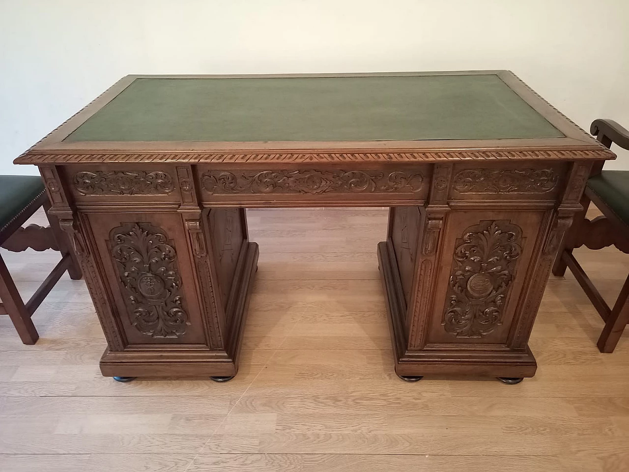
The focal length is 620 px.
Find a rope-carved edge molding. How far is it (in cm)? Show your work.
Pixel: (319, 156)
Edge pixels: (15, 161), (614, 156)
Size in the image = sqrt((614 - 15)**2 + (161 - 156)**2) = 599 px
True size ~ 150.0 cm
Depth = focal length * true size / size in the image = 620 * 150.0 / 599 = 155.3 cm
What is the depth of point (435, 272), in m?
1.809
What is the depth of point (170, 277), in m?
1.829
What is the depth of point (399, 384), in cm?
201.4
